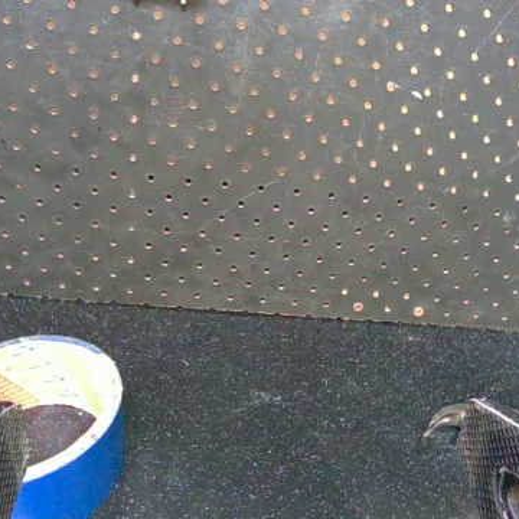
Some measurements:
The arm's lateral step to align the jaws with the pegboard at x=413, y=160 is 11 cm right.
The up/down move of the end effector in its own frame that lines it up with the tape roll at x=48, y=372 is 10 cm down.
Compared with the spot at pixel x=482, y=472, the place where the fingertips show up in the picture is higher.
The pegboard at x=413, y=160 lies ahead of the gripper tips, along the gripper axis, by 24 cm.
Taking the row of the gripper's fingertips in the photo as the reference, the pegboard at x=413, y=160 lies above it.
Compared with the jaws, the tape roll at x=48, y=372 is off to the left.
